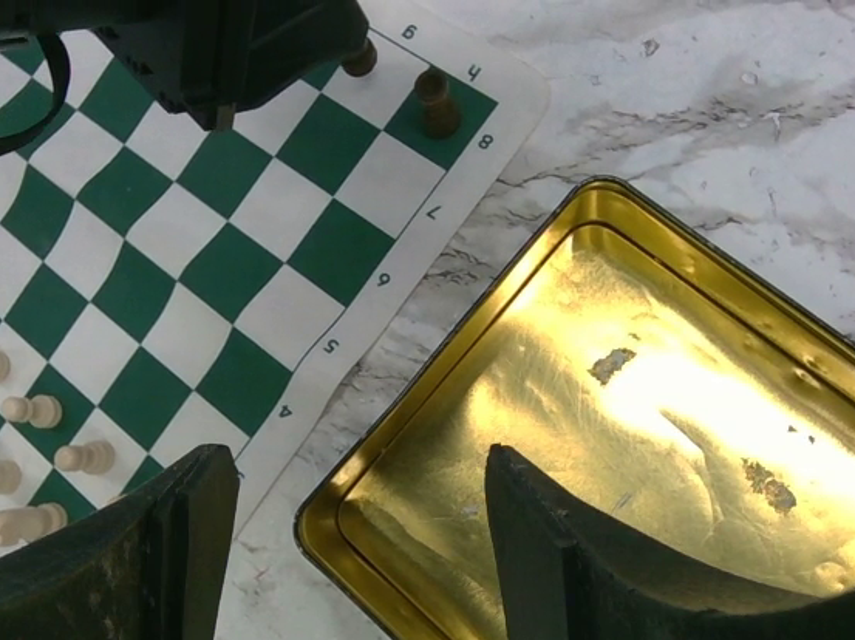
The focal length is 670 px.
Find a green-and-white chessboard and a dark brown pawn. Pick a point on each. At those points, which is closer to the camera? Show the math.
Green-and-white chessboard: pixel (183, 269), depth: about 31.8 cm
Dark brown pawn: pixel (429, 85), depth: about 26.8 cm
Compare the depths: 26.8 < 31.8
Answer: dark brown pawn
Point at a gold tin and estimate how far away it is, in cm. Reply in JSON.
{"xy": [634, 364], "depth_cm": 26.3}
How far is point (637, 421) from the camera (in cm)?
26.1
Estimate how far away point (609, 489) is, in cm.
26.1
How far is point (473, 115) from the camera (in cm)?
29.3
